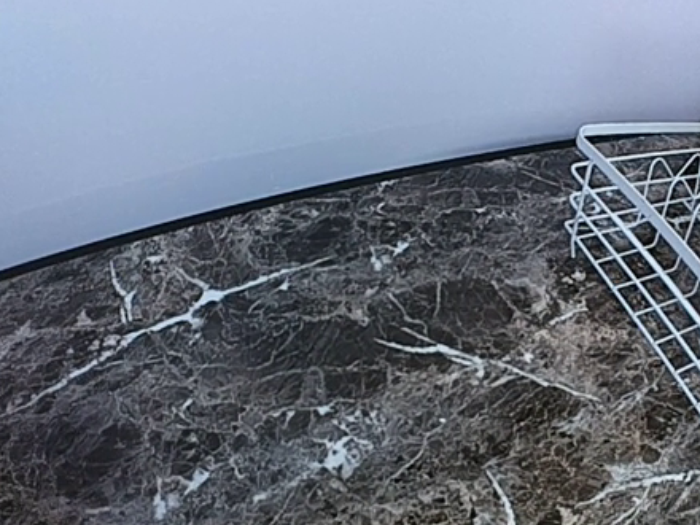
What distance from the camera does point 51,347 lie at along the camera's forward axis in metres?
0.37

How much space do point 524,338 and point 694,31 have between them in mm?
525

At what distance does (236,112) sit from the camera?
1.483 feet

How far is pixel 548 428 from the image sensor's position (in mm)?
344

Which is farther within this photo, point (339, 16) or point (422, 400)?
point (339, 16)

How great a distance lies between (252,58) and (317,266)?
0.590 ft

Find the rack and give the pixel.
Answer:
(667, 287)

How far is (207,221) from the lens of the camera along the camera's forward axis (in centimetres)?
47.2

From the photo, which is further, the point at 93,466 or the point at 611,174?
the point at 611,174

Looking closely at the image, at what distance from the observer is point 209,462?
0.32m

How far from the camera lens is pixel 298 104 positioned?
0.47 meters

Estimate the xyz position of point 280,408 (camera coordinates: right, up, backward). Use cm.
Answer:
(-4.6, -9.6, -35.0)

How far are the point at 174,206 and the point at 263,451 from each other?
260mm

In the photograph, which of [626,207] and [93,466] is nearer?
[93,466]

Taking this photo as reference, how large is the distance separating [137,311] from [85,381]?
70 mm

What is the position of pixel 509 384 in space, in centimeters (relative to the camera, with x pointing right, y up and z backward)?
(11.3, -8.6, -36.9)

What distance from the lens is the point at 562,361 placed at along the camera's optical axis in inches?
15.08

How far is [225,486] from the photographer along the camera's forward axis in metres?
0.31
